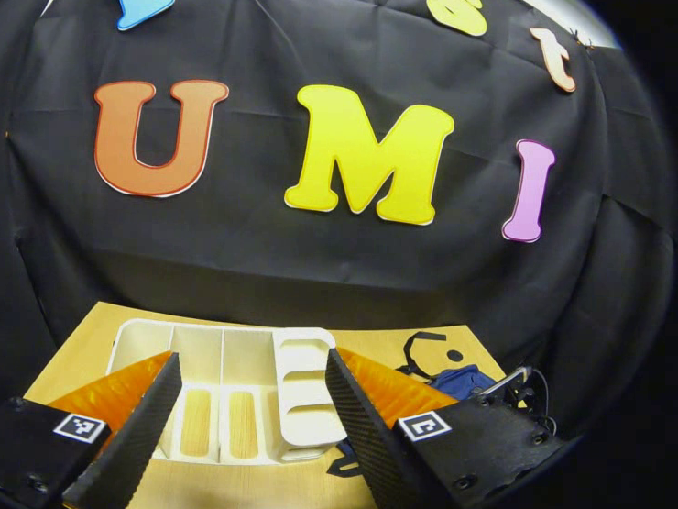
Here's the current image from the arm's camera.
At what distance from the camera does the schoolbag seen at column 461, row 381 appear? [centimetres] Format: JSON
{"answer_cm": 50.0}
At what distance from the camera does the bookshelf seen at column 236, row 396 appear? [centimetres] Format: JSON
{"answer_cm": 44.4}
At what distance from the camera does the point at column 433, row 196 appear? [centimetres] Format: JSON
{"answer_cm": 60.1}
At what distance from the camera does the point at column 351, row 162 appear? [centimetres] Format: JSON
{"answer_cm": 53.4}
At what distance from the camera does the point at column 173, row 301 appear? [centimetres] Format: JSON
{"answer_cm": 61.3}
